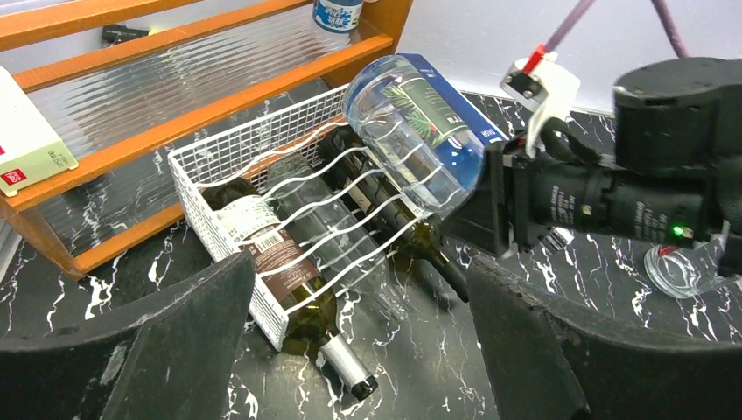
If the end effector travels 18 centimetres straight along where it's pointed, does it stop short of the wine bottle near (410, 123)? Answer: Yes.
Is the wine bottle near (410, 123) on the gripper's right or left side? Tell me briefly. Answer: To reach the wine bottle near (410, 123), the hand has to go right.
